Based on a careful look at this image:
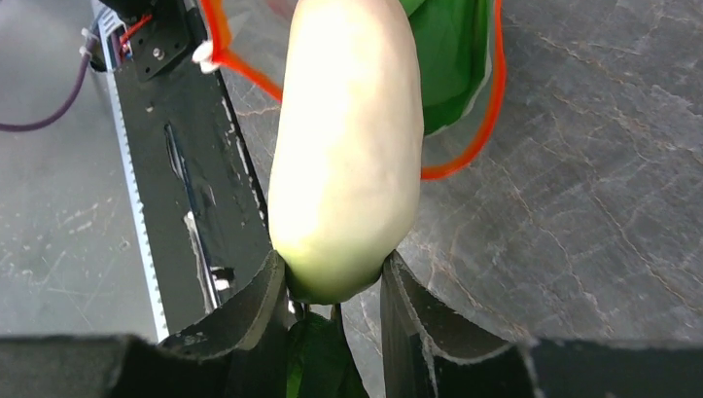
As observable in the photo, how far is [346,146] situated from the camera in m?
0.13

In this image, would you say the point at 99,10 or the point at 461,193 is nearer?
the point at 461,193

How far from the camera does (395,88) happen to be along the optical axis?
0.451ft

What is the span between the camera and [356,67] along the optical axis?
134 mm

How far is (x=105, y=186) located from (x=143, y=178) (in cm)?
5.5

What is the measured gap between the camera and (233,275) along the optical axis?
317mm

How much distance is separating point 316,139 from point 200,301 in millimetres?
244

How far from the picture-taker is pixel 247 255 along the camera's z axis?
1.039 feet

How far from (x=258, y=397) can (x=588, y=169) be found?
23.0 cm

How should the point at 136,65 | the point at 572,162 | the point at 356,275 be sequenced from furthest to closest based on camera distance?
1. the point at 136,65
2. the point at 572,162
3. the point at 356,275

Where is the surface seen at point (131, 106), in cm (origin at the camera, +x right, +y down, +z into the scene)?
(-21.9, -9.2, 41.5)

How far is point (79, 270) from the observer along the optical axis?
393mm

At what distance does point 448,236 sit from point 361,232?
5.78 inches

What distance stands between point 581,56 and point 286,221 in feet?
0.72

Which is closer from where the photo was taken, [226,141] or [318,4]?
[318,4]

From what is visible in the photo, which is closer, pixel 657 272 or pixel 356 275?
pixel 356 275

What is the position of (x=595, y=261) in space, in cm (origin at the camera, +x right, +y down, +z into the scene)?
(12.9, 3.3, 22.3)

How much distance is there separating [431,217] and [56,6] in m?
0.57

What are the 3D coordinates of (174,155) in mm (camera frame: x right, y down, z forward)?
(-159, -39, 374)

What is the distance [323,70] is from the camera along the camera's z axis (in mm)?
135

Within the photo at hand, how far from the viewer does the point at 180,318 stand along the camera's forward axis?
327 mm

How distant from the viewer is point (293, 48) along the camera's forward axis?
14.7cm

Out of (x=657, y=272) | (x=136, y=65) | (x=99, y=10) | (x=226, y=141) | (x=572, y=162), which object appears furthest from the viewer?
(x=99, y=10)
